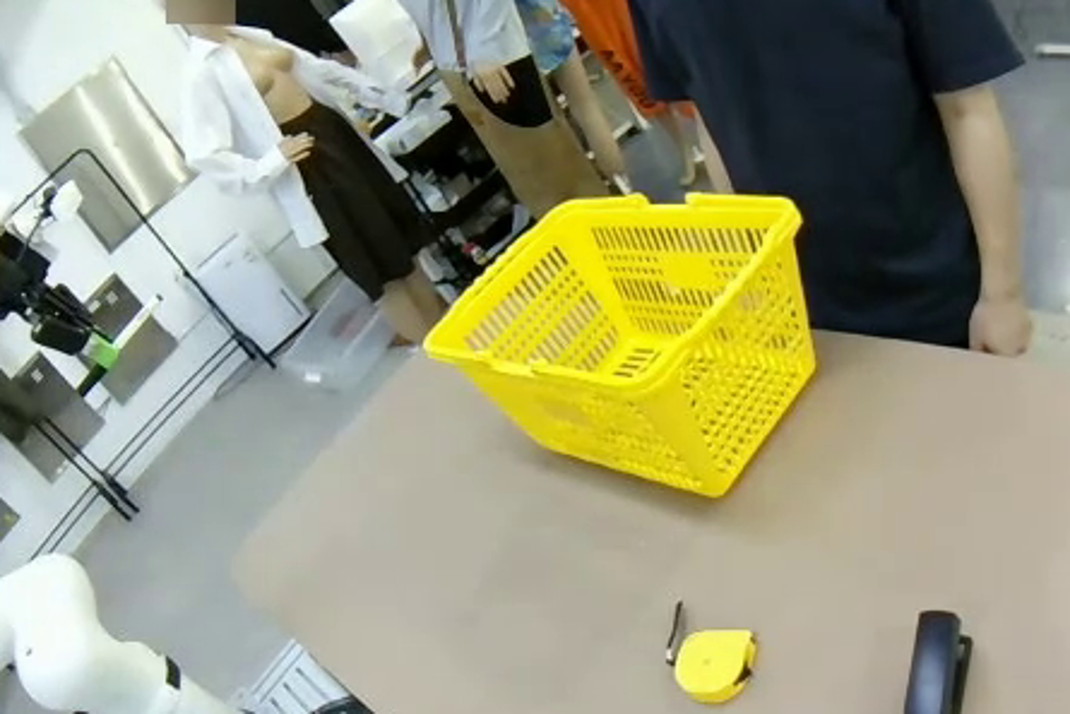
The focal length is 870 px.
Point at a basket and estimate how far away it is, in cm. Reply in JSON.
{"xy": [635, 330], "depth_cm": 103.8}
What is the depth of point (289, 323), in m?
4.279
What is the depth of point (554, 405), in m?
0.819
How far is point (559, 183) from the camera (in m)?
2.305
